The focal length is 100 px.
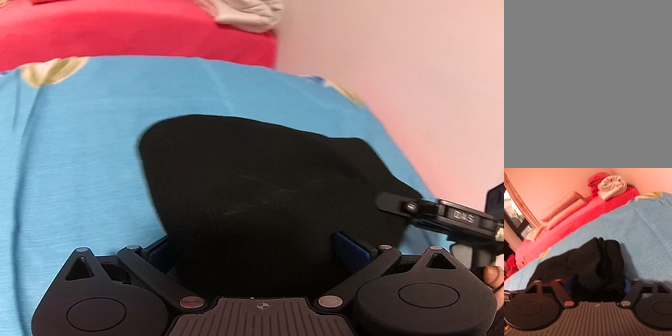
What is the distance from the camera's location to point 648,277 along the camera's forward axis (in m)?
0.14

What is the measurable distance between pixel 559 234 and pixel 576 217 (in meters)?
0.23

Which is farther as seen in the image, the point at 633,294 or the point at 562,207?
the point at 562,207

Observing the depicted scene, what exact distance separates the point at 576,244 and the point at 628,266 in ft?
0.75

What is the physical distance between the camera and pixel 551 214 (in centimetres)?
91.3

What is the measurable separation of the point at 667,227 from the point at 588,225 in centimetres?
32.1

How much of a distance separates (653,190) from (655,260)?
1.849 ft

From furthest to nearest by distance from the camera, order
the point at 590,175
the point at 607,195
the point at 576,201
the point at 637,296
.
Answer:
the point at 590,175
the point at 576,201
the point at 607,195
the point at 637,296

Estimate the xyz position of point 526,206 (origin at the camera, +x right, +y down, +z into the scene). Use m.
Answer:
(-1.080, -0.768, 1.277)

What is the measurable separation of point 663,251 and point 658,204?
0.21m

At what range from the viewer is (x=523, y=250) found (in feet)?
3.68

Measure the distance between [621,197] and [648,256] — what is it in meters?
0.71

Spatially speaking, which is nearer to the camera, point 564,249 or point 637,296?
point 637,296

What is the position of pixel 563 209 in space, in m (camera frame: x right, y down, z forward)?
(-0.260, -0.431, 0.907)

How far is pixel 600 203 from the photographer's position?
0.73m

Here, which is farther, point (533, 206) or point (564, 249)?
point (533, 206)

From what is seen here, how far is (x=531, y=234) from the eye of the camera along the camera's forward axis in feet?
3.96

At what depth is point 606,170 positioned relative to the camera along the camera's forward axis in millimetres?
966

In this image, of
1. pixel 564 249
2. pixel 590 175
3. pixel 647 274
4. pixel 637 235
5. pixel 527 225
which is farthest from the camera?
pixel 527 225

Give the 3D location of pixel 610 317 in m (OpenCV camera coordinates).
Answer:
(0.012, 0.037, 0.043)

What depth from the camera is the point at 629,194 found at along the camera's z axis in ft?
2.15

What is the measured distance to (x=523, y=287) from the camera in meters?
0.45

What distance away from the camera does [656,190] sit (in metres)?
0.38
